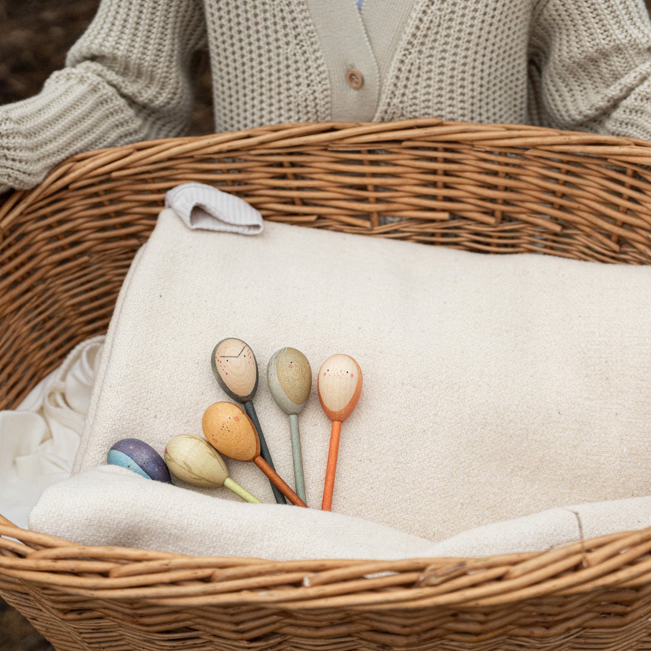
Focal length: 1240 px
[request] Give me the direct distance from the folded cream blanket at x=308, y=526 to the white fabric bundle at x=429, y=386.
[A] 11.6 inches
[B] 18.1 inches
[C] 7.4 inches
[D] 4.7 inches
[reply] [C] 7.4 inches
[request] Which is closer to the camera if you compare the basket rim at x=363, y=576 and the white fabric bundle at x=429, y=386?
[A] the white fabric bundle
[B] the basket rim
[reply] [B] the basket rim
